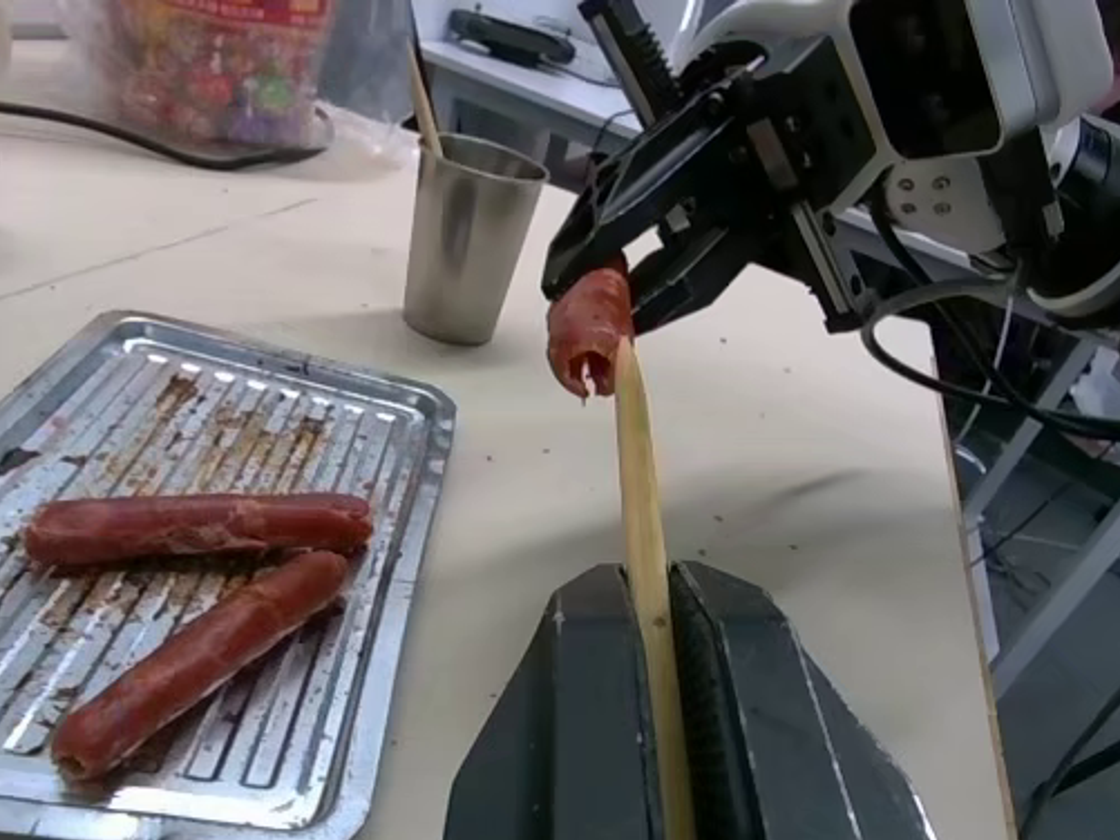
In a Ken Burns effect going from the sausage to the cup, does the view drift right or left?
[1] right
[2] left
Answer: 1
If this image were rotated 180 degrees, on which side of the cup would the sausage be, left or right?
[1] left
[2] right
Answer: 2
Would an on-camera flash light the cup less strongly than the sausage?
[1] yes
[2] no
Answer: 1
